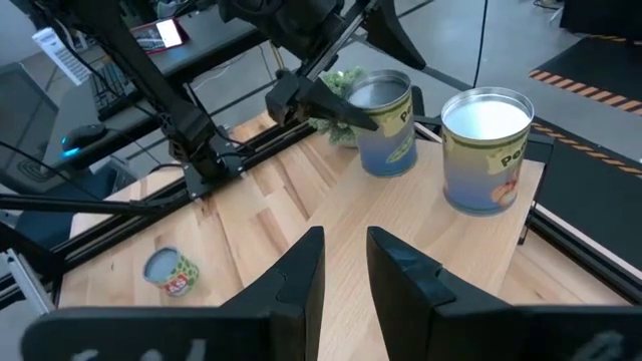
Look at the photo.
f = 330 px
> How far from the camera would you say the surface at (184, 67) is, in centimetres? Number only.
88.3
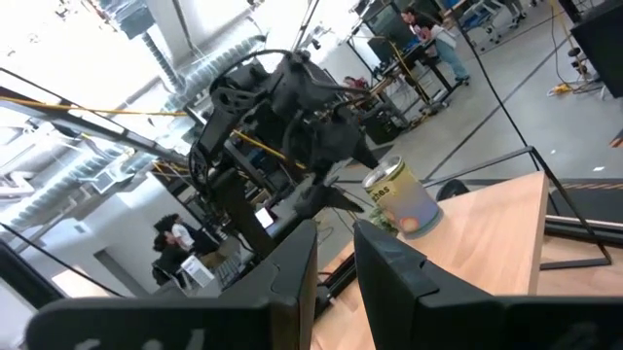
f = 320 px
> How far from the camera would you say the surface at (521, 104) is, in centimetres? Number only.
291.1
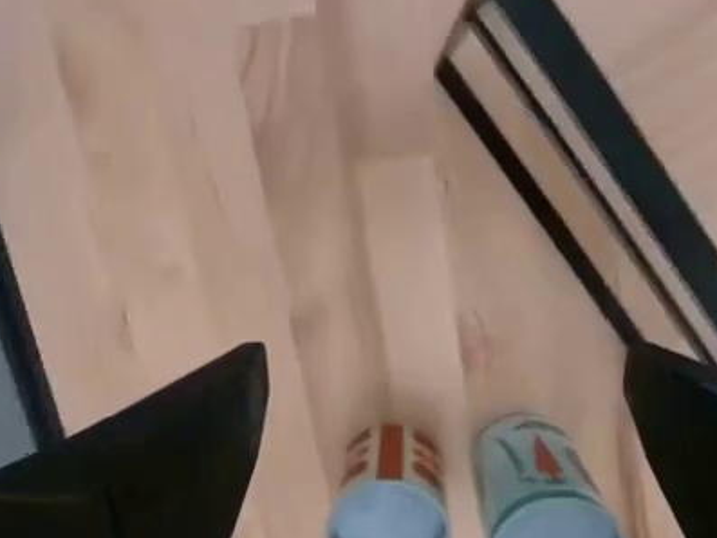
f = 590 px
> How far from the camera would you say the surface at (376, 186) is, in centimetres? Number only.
31.4
